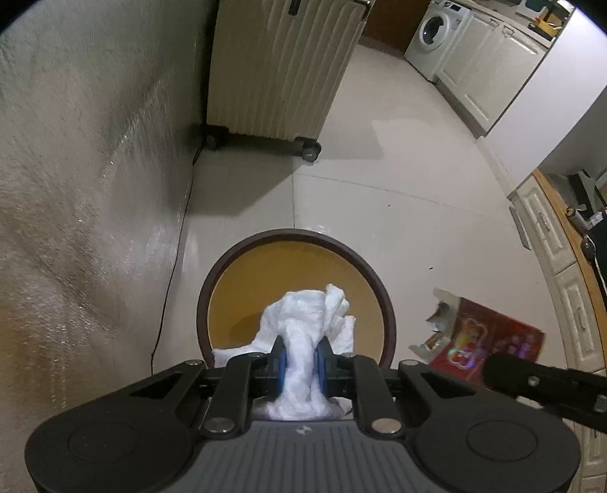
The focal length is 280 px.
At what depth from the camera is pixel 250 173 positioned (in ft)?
2.496

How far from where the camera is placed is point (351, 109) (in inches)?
43.76

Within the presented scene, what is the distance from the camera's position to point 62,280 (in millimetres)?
165

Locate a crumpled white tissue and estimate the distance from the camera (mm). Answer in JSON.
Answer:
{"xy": [309, 322], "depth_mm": 135}

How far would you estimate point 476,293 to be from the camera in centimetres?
79.1

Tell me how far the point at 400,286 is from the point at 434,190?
1.652ft

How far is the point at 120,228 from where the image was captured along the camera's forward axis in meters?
0.282

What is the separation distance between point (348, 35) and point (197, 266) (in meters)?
0.656

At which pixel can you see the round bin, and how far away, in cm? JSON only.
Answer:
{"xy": [387, 303], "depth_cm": 36.6}

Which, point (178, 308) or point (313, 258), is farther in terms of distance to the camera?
point (178, 308)

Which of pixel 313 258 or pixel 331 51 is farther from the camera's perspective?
pixel 331 51

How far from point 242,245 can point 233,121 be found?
21.90 inches

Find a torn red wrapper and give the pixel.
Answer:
(489, 341)

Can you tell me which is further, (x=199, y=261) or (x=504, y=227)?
(x=504, y=227)

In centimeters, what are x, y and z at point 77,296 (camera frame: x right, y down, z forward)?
(-20.0, 1.7, 19.3)

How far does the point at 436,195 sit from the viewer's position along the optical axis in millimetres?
962

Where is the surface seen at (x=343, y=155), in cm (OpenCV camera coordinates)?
(14.1, -42.1, 91.3)

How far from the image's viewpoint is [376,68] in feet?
5.212

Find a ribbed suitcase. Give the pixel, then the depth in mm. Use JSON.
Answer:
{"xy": [281, 68], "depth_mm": 567}

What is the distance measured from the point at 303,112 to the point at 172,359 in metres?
0.703

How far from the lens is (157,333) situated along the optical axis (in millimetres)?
483
